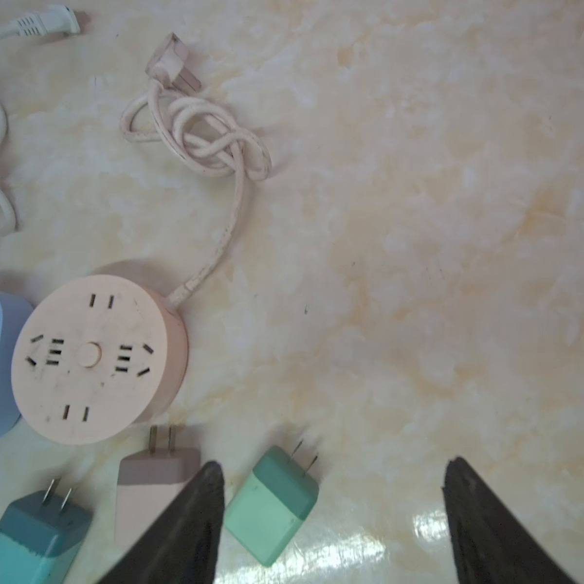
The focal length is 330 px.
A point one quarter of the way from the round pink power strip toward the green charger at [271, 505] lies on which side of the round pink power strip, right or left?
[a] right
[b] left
a
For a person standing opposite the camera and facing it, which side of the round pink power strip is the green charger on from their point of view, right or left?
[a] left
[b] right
a
